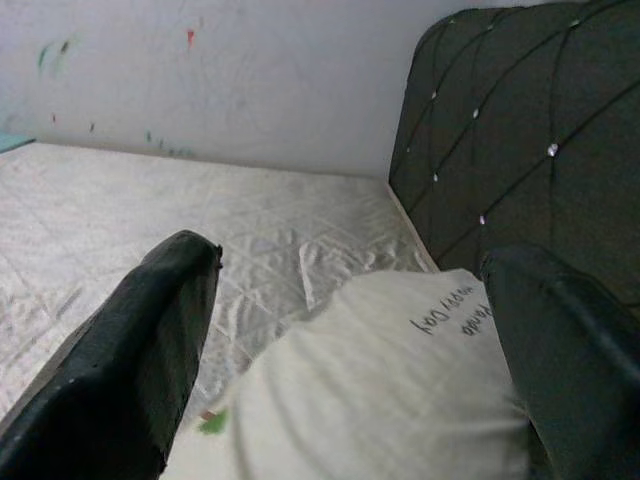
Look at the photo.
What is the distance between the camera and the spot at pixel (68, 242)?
about 32.9 in
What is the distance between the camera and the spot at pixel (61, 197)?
about 39.8 in
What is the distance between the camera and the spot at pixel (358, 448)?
about 13.2 in
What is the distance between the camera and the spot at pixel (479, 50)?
about 33.3 in
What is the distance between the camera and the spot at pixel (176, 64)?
about 49.8 in
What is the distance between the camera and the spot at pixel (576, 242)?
about 20.6 in
